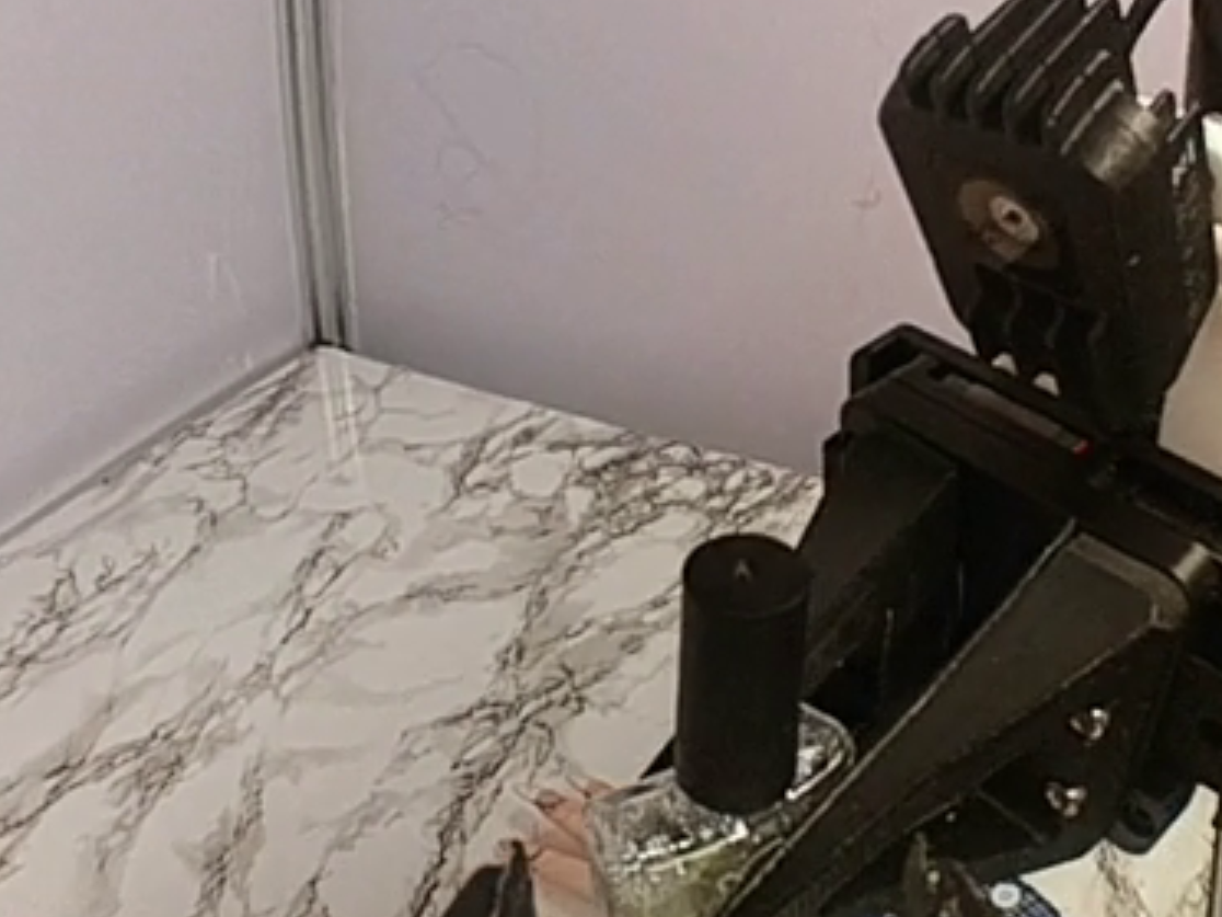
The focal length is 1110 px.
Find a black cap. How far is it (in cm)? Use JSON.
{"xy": [747, 580], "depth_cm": 12.3}
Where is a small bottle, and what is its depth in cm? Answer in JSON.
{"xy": [681, 833], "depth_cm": 13.6}
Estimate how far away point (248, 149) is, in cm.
79.9
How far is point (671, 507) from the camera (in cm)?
68.5
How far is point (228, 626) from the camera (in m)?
0.560
